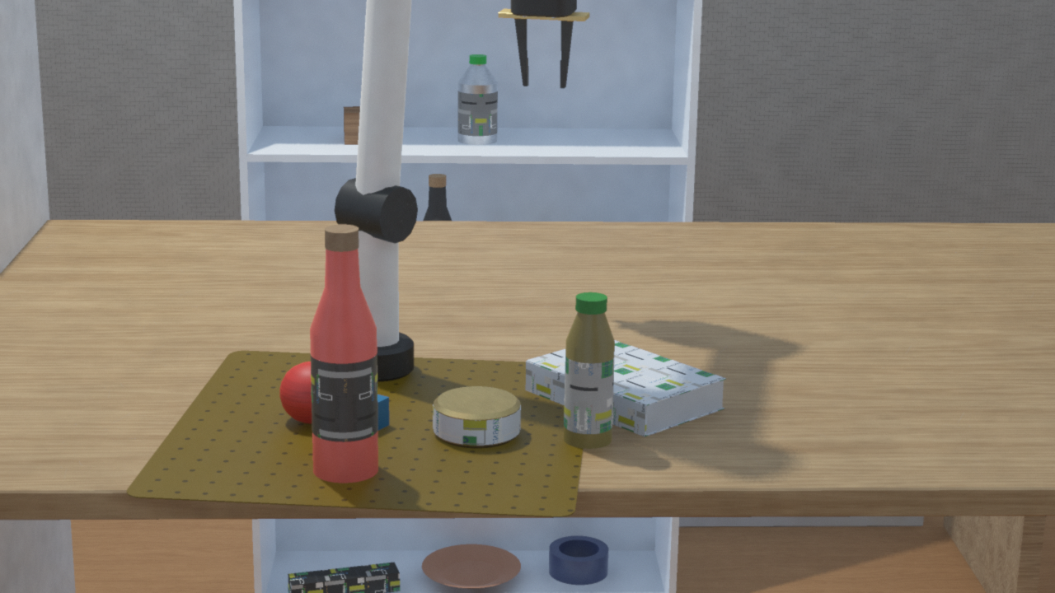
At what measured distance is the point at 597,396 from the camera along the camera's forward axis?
163.8 cm

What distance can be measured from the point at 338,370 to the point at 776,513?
0.420 meters

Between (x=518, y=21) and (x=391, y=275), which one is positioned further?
(x=518, y=21)

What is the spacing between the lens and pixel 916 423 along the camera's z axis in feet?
5.683

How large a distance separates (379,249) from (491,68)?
1.309 metres

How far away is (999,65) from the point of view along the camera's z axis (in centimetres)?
467.5

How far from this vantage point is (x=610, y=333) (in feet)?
5.368

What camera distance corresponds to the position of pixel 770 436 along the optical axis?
1.692m

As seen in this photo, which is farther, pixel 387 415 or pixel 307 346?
pixel 307 346

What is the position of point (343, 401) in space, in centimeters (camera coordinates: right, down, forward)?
(-16.5, 9.4, 154.2)

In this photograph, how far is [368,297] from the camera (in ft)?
5.937

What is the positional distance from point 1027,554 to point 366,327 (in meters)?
1.847

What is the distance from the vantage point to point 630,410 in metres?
1.692

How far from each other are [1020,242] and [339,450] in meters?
1.226

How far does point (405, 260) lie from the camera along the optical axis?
227.2cm

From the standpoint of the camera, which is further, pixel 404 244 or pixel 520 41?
pixel 404 244

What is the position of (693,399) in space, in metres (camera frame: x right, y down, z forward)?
(0.166, 0.103, 1.726)

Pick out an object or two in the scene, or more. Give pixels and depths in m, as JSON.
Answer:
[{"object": "can", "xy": [476, 417], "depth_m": 1.638}]
